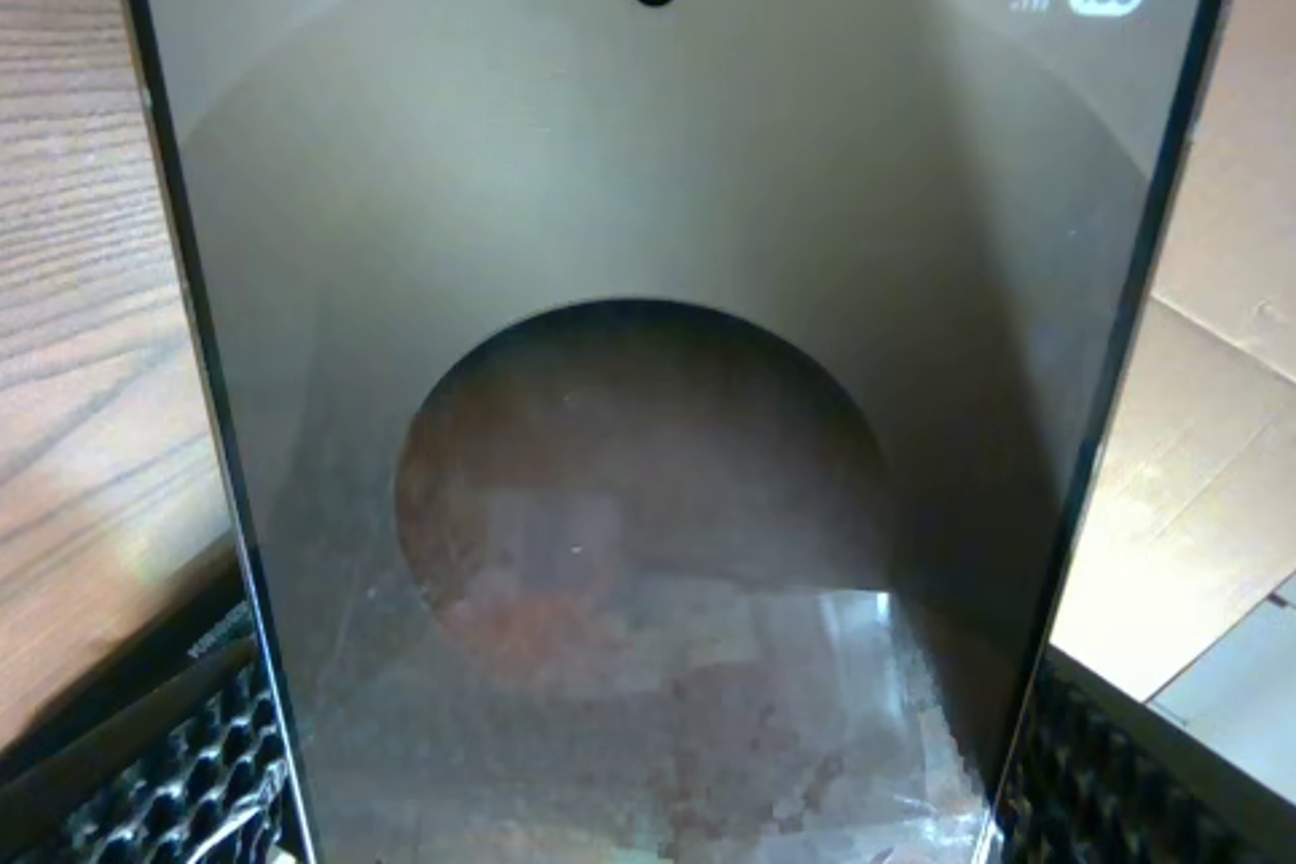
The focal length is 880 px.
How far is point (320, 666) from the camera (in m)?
0.09
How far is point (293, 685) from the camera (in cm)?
8.6
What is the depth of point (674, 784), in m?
0.09
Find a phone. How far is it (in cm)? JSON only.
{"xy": [669, 189], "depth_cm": 6.7}
